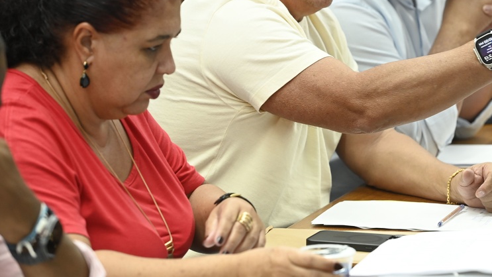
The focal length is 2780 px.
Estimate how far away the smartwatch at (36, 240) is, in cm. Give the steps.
Edge pixels: (58, 218), (18, 263)
Actual size ≈ 6.8 cm
Size in pixels = √((58 − 18)² + (263 − 218)²) = 60 px
Depth = focal length × actual size / size in pixels = 2780 × 6.8 / 60 = 315.1 cm
